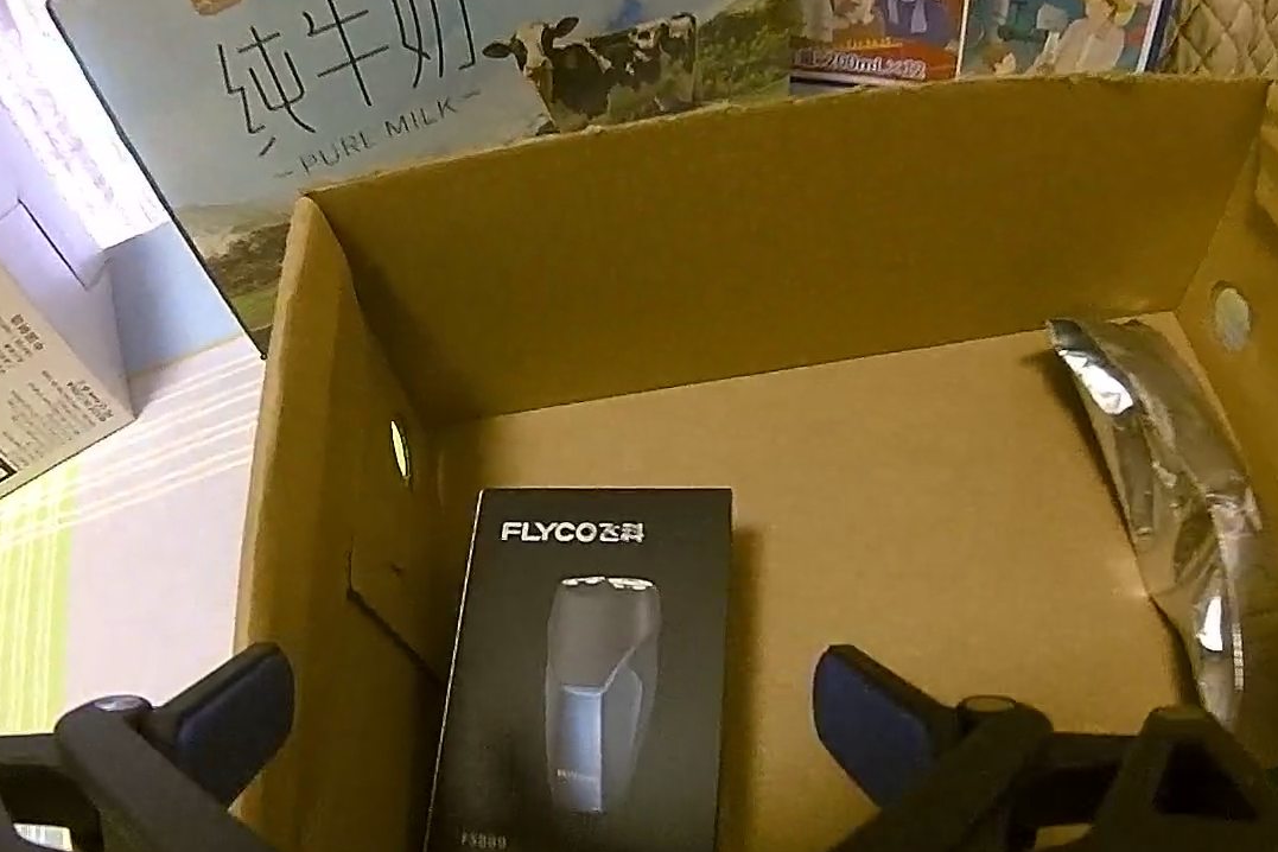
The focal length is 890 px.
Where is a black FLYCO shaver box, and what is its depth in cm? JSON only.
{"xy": [576, 776], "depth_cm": 22.6}
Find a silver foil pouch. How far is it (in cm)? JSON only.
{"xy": [1208, 557], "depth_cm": 21.5}
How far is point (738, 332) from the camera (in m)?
0.314
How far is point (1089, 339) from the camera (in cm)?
26.4
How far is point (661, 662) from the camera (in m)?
0.239
